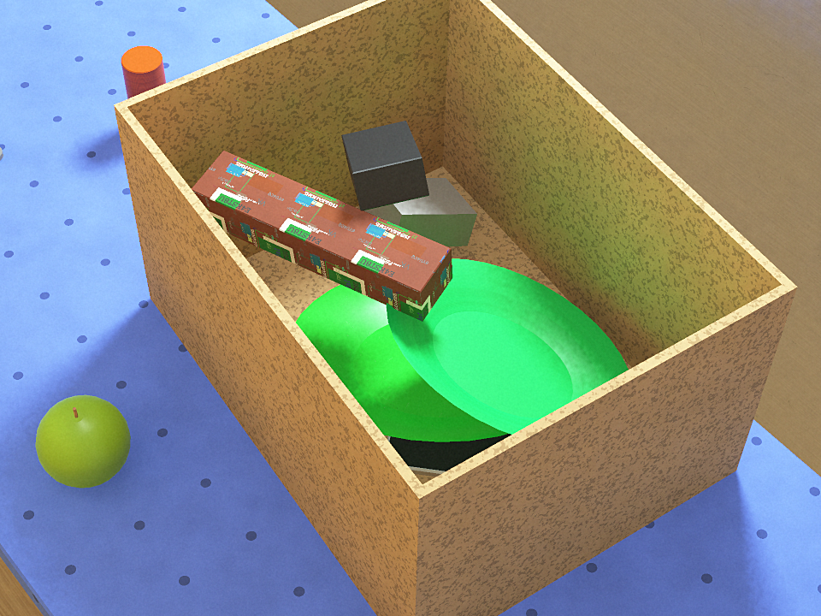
Tell me the distance from the camera to the plate at (x=505, y=346). (in m)
=> 1.1
Tell me the distance from the camera to the box at (x=326, y=235). (in m)
=> 1.1
Tell me the distance from the camera to pixel (x=727, y=597). (in m)
=> 1.1
Tell me the distance from the camera to pixel (x=453, y=163). (in m)
=> 1.3
Tell me the distance from the camera to pixel (x=175, y=74). (in m)
=> 1.4
Tell me the distance from the camera to pixel (x=122, y=27). (in m)
=> 1.5
Measure pixel (x=727, y=597) to pixel (x=184, y=374), straight line. (in m)
=> 0.5
